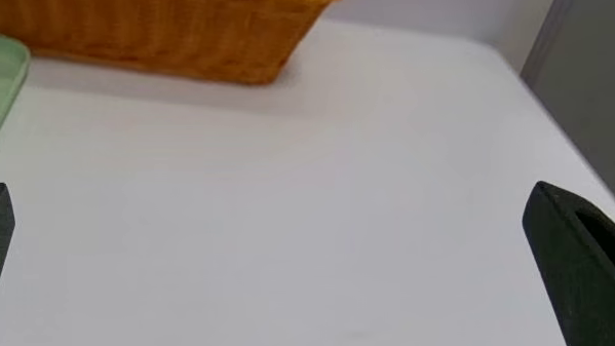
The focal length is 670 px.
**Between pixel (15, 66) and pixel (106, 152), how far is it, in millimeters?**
119 mm

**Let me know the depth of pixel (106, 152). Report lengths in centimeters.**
38.7 cm

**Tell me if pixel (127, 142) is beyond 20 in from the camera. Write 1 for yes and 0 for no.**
0

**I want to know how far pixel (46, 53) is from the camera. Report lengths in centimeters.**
46.9 cm

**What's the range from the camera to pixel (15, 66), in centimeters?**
44.6 cm

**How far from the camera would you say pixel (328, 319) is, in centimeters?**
31.3 cm

